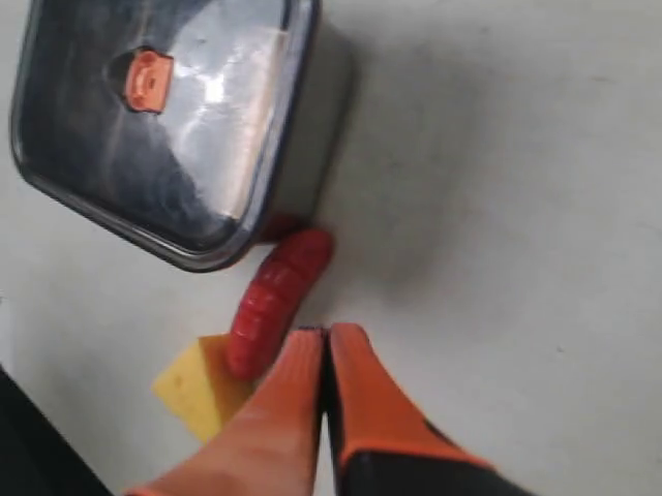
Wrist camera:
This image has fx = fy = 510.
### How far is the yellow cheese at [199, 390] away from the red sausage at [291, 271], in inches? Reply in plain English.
The vector from the yellow cheese at [199, 390] to the red sausage at [291, 271] has a length of 3.5 inches.

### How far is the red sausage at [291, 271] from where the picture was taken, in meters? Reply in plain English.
From the viewpoint of this photo, the red sausage at [291, 271] is 0.266 meters away.

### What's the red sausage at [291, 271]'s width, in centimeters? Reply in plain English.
In reality, the red sausage at [291, 271] is 2.9 centimeters wide.

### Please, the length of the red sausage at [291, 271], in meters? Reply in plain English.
The maximum extent of the red sausage at [291, 271] is roughly 0.091 meters.

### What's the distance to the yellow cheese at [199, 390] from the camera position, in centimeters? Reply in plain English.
Relative to the camera, the yellow cheese at [199, 390] sits at a depth of 28.5 centimeters.

